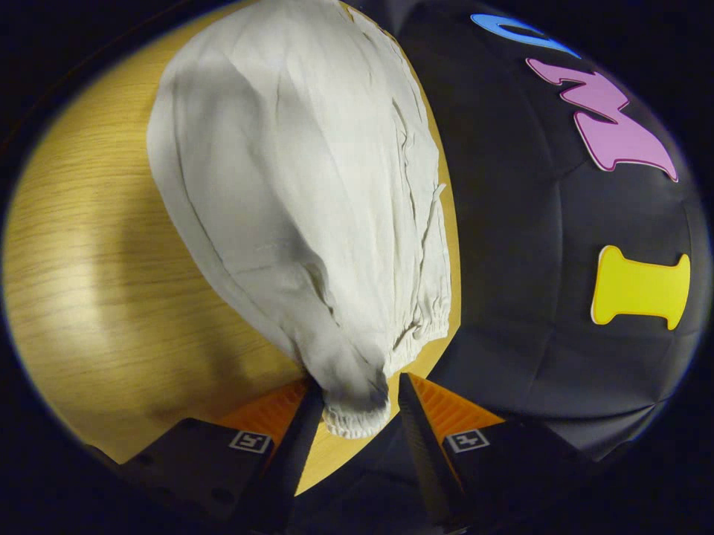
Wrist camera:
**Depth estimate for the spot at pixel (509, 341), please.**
approximately 0.414 m

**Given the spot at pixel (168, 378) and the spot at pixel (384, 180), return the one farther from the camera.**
the spot at pixel (384, 180)

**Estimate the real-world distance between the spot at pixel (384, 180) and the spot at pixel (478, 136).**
approximately 0.396 m

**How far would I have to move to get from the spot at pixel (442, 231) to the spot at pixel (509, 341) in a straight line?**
approximately 0.323 m

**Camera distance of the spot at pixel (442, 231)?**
approximately 0.336 m

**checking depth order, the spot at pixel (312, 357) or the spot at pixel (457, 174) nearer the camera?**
the spot at pixel (312, 357)

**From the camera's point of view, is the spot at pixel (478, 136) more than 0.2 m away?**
yes

